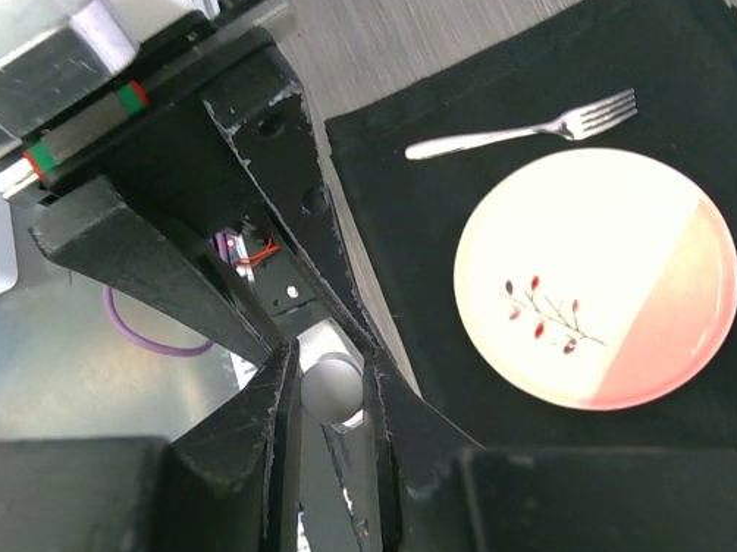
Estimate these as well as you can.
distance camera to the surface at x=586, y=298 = 457 mm
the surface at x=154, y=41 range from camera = 124 mm
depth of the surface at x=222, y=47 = 124 mm
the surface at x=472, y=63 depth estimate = 532 mm
